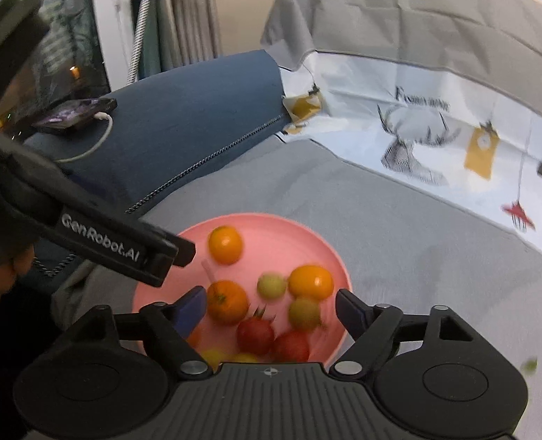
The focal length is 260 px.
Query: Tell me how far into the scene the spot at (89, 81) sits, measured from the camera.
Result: 1.209 meters
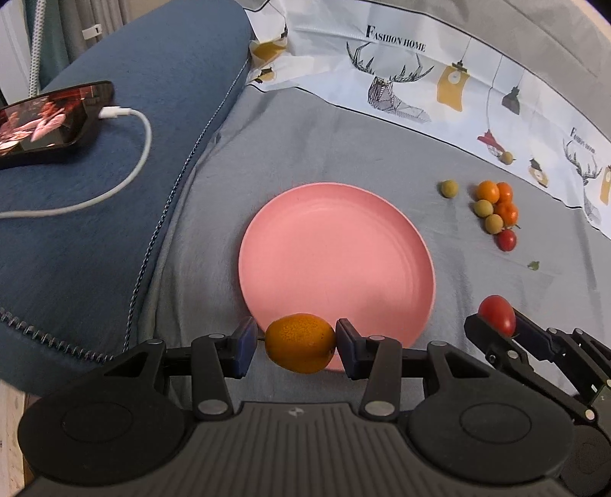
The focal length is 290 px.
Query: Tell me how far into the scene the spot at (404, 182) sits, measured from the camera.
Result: 0.366 meters
